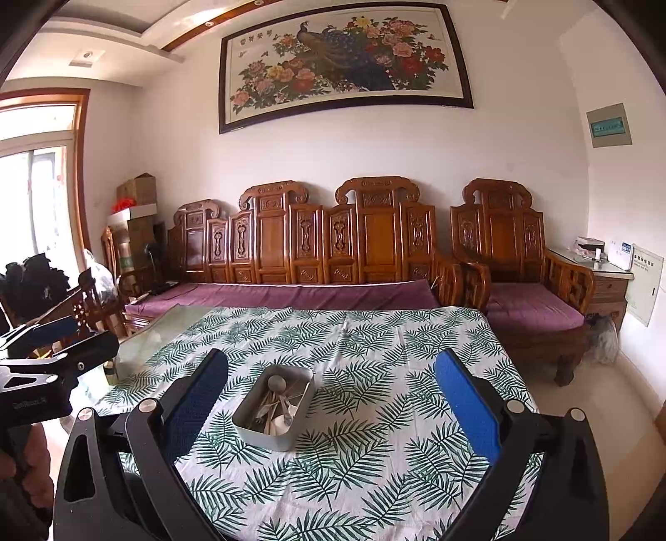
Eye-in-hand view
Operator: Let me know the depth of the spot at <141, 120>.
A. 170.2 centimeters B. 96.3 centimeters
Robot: A. 170.2 centimeters
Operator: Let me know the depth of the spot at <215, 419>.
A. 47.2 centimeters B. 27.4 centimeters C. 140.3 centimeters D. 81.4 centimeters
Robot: A. 47.2 centimeters
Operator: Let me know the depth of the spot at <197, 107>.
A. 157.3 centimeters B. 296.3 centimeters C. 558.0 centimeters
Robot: A. 157.3 centimeters
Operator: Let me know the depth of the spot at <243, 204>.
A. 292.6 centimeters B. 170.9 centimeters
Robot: B. 170.9 centimeters
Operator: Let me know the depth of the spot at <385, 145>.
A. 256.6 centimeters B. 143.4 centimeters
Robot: B. 143.4 centimeters
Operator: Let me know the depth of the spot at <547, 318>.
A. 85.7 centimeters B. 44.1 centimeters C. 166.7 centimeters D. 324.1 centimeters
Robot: A. 85.7 centimeters
